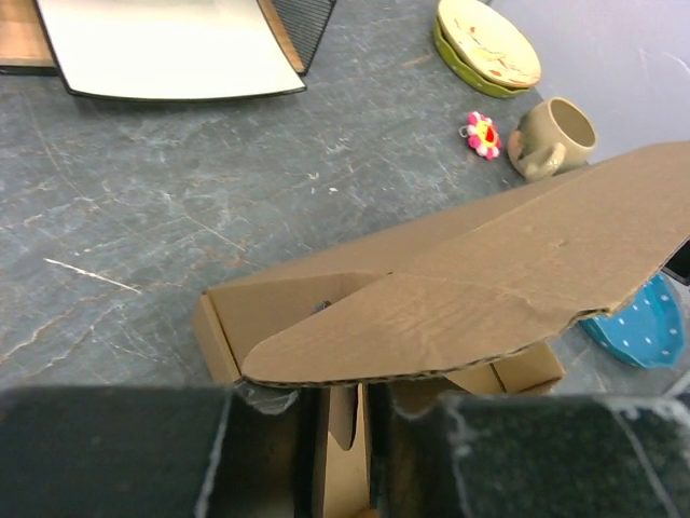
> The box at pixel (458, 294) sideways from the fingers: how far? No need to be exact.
3 centimetres to the right, roughly.
